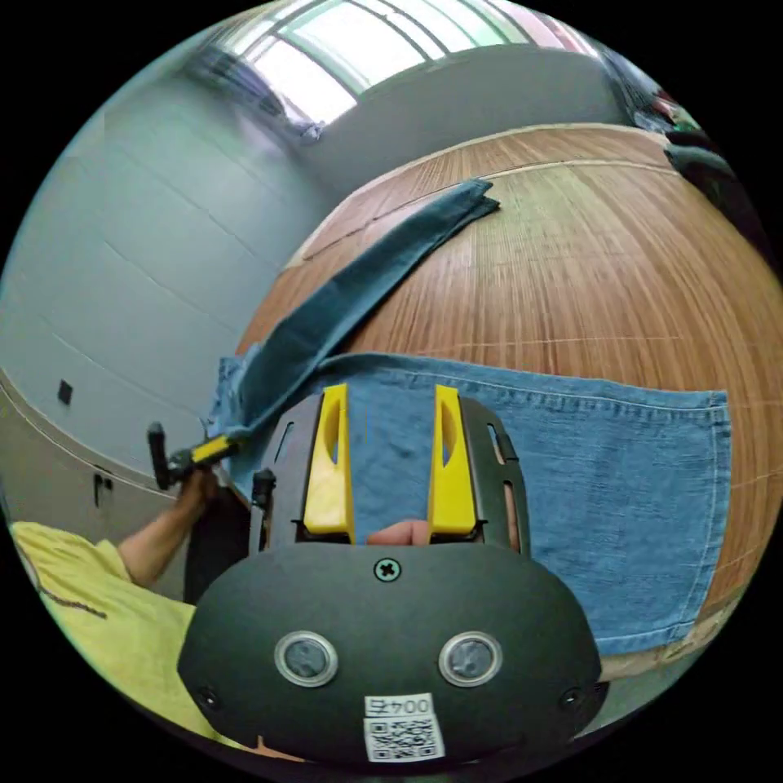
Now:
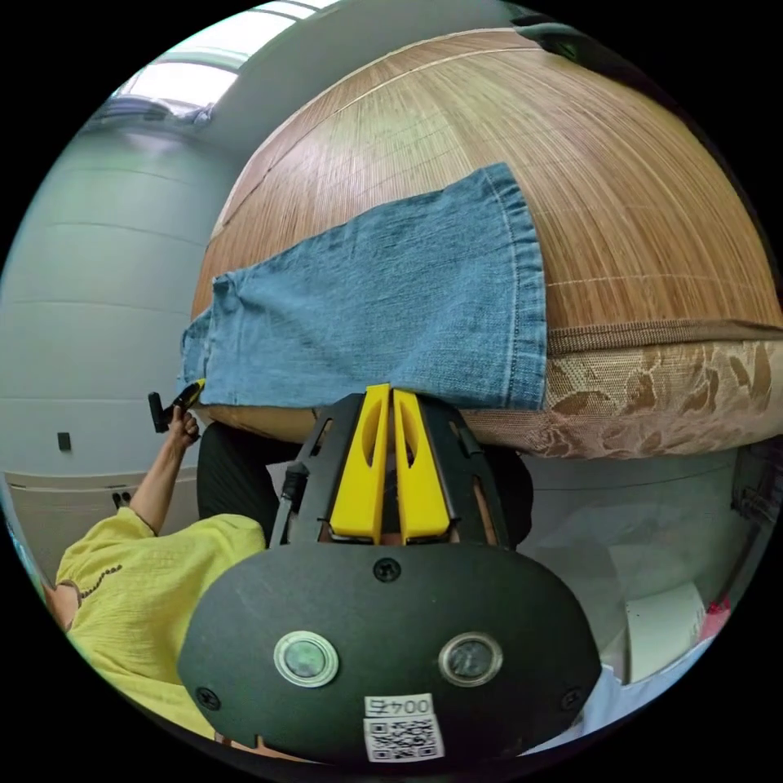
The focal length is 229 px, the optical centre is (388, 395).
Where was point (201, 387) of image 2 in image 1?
[231, 442]
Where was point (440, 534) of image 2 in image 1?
on the gripper
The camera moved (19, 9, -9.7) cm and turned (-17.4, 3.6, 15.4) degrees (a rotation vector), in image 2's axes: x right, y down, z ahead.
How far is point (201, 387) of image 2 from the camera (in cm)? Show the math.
In image 1: (231, 442)
Lens distortion: too large to triangulate
Estimated depth ≈ 53.5 cm
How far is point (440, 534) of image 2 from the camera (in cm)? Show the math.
In image 1: it moves with the camera, so can't triangulate
Estimated depth ≈ 6.0 cm
